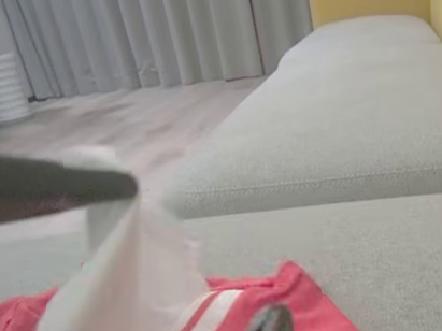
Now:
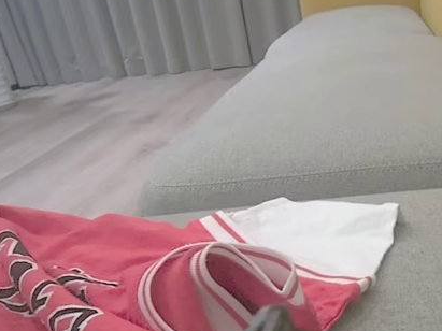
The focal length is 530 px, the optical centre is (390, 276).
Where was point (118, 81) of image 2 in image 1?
[133, 92]
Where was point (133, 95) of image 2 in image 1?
[148, 105]
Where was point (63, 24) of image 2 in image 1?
[79, 37]
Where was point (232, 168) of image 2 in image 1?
[250, 174]
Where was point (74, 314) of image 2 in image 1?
moved
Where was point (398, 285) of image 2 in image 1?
[417, 282]
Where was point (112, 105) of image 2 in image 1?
[127, 116]
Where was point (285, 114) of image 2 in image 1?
[301, 122]
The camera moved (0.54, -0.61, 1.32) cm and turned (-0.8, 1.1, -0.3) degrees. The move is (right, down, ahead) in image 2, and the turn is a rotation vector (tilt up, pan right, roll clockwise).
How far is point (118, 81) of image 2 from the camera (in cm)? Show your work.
Match in image 1: (133, 92)
Lens distortion: small
With the camera's turn undone = (133, 92) rotated by (0.8, -1.1, 0.3) degrees = (120, 80)
Shift in x = 120 - 118 = 2 px, too small to triangulate
Estimated depth ~ 363.7 cm
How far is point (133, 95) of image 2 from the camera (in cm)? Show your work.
Match in image 1: (148, 105)
Lens distortion: small
With the camera's turn undone = (148, 105) rotated by (0.8, -1.1, 0.3) degrees = (135, 94)
Shift in x = 135 - 133 = 2 px, too small to triangulate
Estimated depth ~ 308.0 cm
